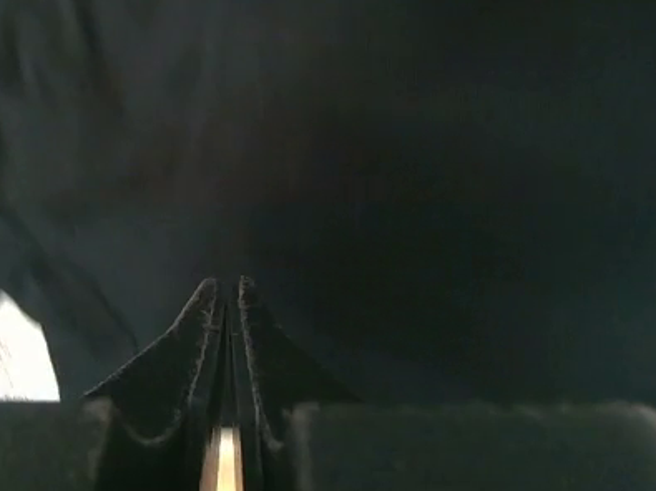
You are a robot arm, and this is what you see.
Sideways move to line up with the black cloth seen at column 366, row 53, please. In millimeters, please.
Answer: 29 to the right
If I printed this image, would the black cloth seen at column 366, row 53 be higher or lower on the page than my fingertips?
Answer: higher
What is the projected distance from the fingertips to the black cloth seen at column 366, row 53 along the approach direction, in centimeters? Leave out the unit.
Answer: 3.0
